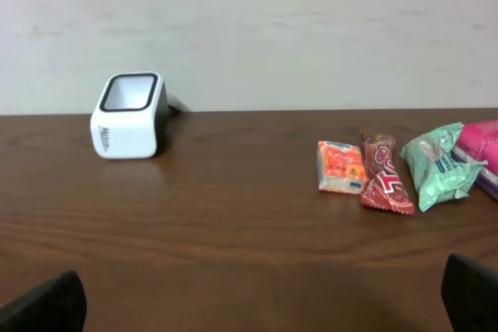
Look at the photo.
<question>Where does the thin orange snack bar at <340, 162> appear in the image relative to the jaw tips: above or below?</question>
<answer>above</answer>
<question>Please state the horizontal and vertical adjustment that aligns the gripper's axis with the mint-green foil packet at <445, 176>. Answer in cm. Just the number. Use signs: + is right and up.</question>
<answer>[19.5, -9.1]</answer>
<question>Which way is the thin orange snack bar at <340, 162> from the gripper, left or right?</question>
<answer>right</answer>
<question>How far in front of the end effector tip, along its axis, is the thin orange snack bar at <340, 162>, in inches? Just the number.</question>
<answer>11.8</answer>
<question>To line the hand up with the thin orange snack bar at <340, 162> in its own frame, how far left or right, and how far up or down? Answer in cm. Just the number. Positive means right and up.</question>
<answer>[9.7, -9.5]</answer>
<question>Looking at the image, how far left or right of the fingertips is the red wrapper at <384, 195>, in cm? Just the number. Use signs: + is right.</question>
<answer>13.2</answer>
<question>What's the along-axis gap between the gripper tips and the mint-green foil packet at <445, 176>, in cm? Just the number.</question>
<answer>25.5</answer>
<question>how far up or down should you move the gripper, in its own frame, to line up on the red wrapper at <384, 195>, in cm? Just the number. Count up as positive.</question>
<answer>-10.8</answer>
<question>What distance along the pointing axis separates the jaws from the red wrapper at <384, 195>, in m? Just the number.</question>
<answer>0.247</answer>
